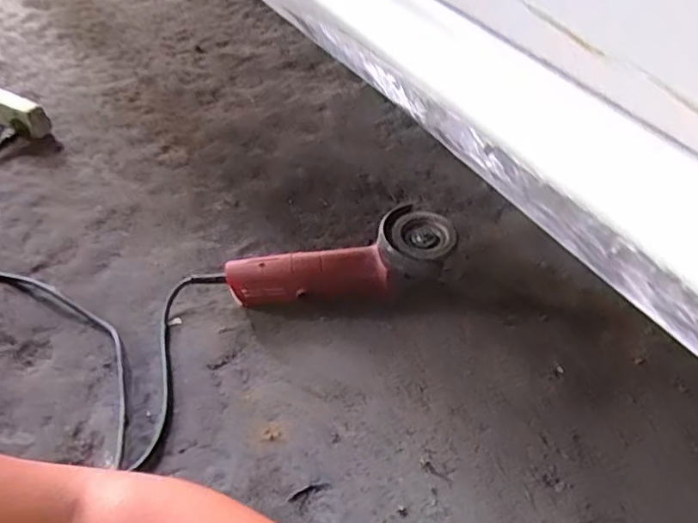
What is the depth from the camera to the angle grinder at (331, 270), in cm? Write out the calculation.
Edges: (234, 299), (454, 226)
Real span across the view ≈ 28.5 cm
Span in the image = √((454 - 234)² + (299 - 226)²) = 232 px
Focal length ≈ 610 px
Depth = focal length × real span / span in the image = 610 × 28.5 / 232 = 74.9 cm
